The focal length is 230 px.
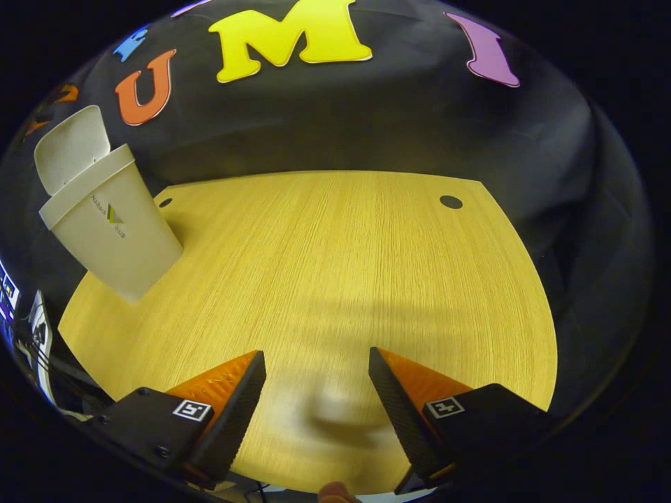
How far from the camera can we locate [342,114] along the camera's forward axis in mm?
384

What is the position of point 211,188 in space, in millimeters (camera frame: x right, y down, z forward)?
(-347, -205, 539)

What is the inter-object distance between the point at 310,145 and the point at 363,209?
0.723ft

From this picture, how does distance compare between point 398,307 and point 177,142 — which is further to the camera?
point 177,142

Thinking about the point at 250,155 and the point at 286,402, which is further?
the point at 250,155

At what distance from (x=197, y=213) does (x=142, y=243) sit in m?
0.21

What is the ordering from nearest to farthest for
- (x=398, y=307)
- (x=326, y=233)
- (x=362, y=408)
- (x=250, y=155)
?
(x=362, y=408) < (x=398, y=307) < (x=326, y=233) < (x=250, y=155)

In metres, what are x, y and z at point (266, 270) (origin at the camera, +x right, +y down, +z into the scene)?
(-0.104, 0.033, 0.324)

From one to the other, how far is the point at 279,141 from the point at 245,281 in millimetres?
375

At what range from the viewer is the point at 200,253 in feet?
1.18

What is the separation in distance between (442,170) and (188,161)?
686mm

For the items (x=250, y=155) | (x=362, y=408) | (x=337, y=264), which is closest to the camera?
(x=362, y=408)

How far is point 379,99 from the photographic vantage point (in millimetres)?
342

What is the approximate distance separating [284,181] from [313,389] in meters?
0.49

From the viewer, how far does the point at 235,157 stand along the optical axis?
496 mm

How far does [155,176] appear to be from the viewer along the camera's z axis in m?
0.54

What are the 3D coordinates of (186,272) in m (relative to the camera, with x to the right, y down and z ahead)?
(-0.264, 0.040, 0.331)

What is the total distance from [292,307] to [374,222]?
0.21 meters

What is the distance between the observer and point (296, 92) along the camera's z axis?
1.131 ft

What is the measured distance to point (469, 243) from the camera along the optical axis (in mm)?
332

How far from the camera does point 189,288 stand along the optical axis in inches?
12.00

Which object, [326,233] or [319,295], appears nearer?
[319,295]

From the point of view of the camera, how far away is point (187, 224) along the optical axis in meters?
0.43
